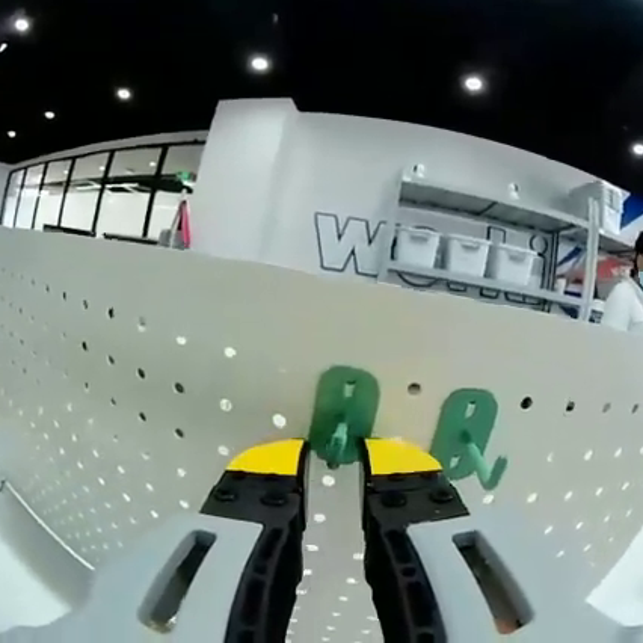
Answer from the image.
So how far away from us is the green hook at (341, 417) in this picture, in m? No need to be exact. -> 0.12
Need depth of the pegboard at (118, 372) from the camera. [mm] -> 142
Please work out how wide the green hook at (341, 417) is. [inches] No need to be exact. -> 1
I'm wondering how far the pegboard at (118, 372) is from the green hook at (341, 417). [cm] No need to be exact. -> 12
